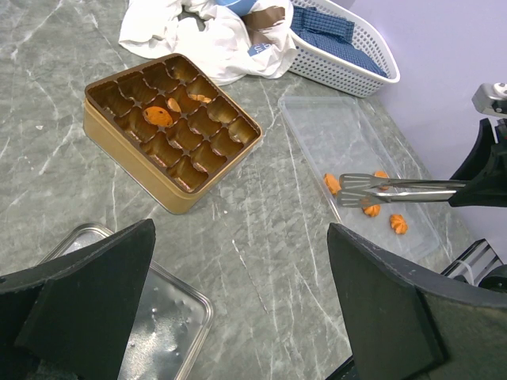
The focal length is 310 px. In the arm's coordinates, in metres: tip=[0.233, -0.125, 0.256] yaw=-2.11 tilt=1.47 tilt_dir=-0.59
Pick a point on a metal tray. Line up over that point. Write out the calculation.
Metal tray: pixel (171, 326)
Going straight down, the gripper lands at: (145, 317)
Gap right in the picture ≈ 0.030 m
Gap up in the picture ≈ -0.007 m
Picture right, in the arm's axes = (cos(yaw), sin(yaw)) = (cos(-2.11), sin(-2.11)) = (-0.513, -0.858)
Picture up, in the arm's axes = (-sin(yaw), cos(yaw)) = (0.858, -0.513)
Move = gap right × picture right + gap up × picture up = 0.030 × (-0.513, -0.858) + (-0.007) × (0.858, -0.513) = (-0.021, -0.022) m
New position = tip + move = (0.233, -0.125) + (-0.021, -0.022) = (0.212, -0.147) m
Distance to move = √((-0.021)² + (-0.022)²) = 0.030 m
Lined up before moving (within 0.02 m)? 0.030 ≥ 0.02, so no
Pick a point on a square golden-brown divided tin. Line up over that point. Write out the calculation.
Square golden-brown divided tin: pixel (177, 161)
Going straight down, the gripper lands at: (145, 317)
Gap right in the picture ≈ -0.005 m, after correcting for the viewing angle (in raw pixels, the point is right of the landing spot)
Gap up in the picture ≈ 0.176 m
Picture right, in the arm's axes = (cos(yaw), sin(yaw)) = (cos(-2.11), sin(-2.11)) = (-0.513, -0.858)
Picture up, in the arm's axes = (-sin(yaw), cos(yaw)) = (0.858, -0.513)
Move = gap right × picture right + gap up × picture up = -0.005 × (-0.513, -0.858) + 0.176 × (0.858, -0.513) = (0.154, -0.086) m
New position = tip + move = (0.233, -0.125) + (0.154, -0.086) = (0.387, -0.211) m
Distance to move = √(0.154² + (-0.086)²) = 0.176 m
Lined up before moving (within 0.02 m)? 0.176 ≥ 0.02, so no
